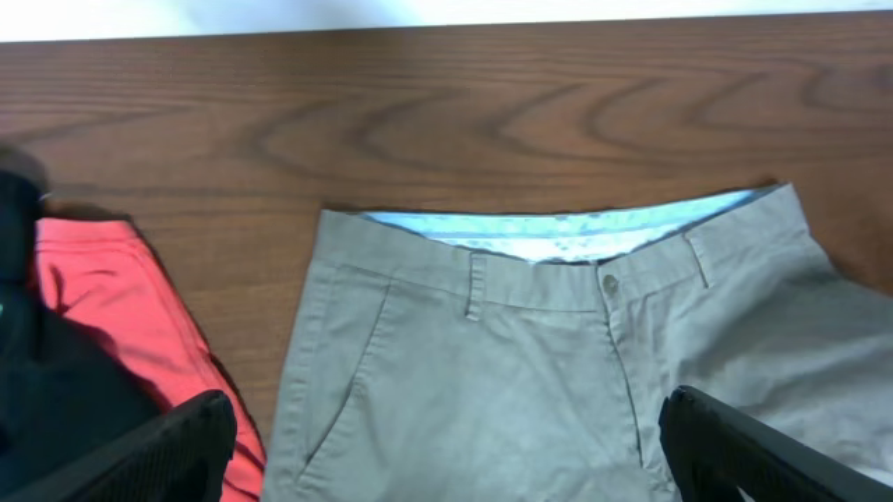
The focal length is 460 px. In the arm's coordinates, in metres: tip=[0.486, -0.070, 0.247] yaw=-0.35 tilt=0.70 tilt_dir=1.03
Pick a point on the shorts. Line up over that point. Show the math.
Shorts: at (489, 364)
Where the gripper would land: (392, 373)
Offset right in the image ~ 0.073 m
Offset up in the image ~ 0.007 m
Image right, in the arm's axes = (cos(yaw), sin(yaw)) = (cos(-0.35), sin(-0.35)) = (0.939, -0.343)
Image up, in the arm's axes = (-sin(yaw), cos(yaw)) = (0.343, 0.939)
Move = offset right * image right + offset up * image up = 0.073 * (0.939, -0.343) + 0.007 * (0.343, 0.939) = (0.071, -0.018) m
Target = tip + move = (0.486, -0.070) + (0.071, -0.018) = (0.557, -0.088) m
Distance to move = sqrt(0.071**2 + (-0.018)**2) = 0.073 m
Lined up to begin with (within 0.02 m)? 0.073 >= 0.02, so no
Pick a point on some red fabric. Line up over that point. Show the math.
Red fabric: at (106, 287)
Where the gripper would land: (392, 373)
Offset right in the image ~ -0.199 m
Offset up in the image ~ 0.055 m
Image right, in the arm's axes = (cos(yaw), sin(yaw)) = (cos(-0.35), sin(-0.35)) = (0.939, -0.343)
Image up, in the arm's axes = (-sin(yaw), cos(yaw)) = (0.343, 0.939)
Move = offset right * image right + offset up * image up = -0.199 * (0.939, -0.343) + 0.055 * (0.343, 0.939) = (-0.168, 0.120) m
Target = tip + move = (0.486, -0.070) + (-0.168, 0.120) = (0.318, 0.050) m
Distance to move = sqrt((-0.168)**2 + 0.120**2) = 0.206 m
Lined up to begin with (within 0.02 m)? 0.206 >= 0.02, so no
